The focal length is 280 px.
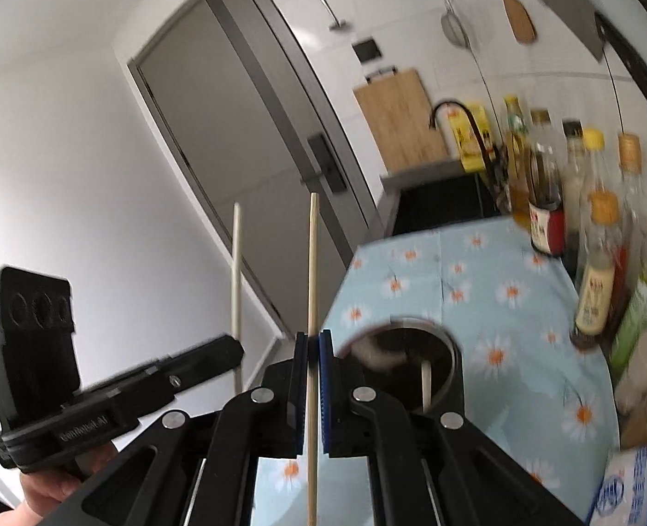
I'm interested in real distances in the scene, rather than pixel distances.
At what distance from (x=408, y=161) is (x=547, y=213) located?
72.0cm

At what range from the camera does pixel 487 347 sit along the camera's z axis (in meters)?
0.331

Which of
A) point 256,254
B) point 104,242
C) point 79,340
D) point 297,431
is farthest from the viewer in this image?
point 256,254

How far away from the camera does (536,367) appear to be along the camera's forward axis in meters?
0.263

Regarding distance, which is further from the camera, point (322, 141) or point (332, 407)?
point (322, 141)

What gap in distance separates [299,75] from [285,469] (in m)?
1.218

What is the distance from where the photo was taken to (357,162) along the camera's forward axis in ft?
3.646

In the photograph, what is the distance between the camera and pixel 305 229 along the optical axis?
1.399m

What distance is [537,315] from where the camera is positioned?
323 mm

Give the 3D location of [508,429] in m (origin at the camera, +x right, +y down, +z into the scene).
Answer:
(0.208, 0.181, 0.223)

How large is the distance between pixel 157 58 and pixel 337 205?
1.273m

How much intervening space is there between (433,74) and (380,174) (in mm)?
473

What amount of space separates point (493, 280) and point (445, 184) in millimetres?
616

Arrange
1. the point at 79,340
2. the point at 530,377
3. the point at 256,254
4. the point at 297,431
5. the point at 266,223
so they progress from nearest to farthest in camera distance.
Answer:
the point at 297,431, the point at 530,377, the point at 79,340, the point at 266,223, the point at 256,254

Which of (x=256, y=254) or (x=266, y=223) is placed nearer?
(x=266, y=223)

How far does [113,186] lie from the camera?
42.34 inches

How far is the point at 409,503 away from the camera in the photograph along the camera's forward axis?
0.040 m

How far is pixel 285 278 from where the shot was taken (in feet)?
5.357

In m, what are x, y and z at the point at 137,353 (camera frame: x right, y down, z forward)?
(-0.883, 0.428, 1.086)

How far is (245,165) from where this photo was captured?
4.229ft

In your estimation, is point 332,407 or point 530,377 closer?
point 332,407

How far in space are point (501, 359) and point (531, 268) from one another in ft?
0.656

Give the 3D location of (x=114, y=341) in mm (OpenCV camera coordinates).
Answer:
(-948, 352, 990)
